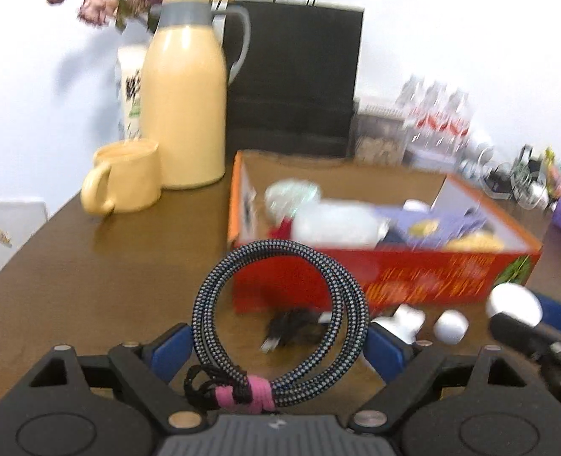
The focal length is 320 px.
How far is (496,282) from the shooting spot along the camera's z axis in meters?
0.27

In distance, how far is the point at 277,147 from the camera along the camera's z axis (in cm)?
59.2

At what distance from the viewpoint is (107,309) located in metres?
0.24

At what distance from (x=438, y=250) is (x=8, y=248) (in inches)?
48.18

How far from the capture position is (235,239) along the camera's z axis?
219mm

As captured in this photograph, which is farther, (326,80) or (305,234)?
(326,80)

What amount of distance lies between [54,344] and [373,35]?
0.75m

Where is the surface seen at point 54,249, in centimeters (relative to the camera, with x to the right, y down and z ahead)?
(-26.8, 2.0, 30.6)

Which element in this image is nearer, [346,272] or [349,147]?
[346,272]

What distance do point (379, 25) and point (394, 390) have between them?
0.73 m

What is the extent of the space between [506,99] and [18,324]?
1.03 meters

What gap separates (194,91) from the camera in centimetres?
41.2

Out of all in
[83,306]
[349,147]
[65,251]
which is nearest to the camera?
[83,306]

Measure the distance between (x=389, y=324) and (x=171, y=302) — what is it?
0.601 ft

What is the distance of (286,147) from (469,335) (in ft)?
1.51

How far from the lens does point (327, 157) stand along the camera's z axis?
1.960 ft

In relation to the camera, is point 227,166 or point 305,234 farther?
point 227,166

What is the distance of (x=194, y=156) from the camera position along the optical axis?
0.45 metres

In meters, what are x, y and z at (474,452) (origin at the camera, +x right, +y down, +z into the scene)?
(0.037, 0.041, 0.039)

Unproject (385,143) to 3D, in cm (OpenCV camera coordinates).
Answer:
(20.4, -16.5, 57.7)

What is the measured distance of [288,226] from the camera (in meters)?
0.33

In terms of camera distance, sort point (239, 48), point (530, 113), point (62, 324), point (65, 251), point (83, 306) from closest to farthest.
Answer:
point (62, 324)
point (83, 306)
point (65, 251)
point (239, 48)
point (530, 113)

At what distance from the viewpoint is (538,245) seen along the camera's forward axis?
10.37 inches
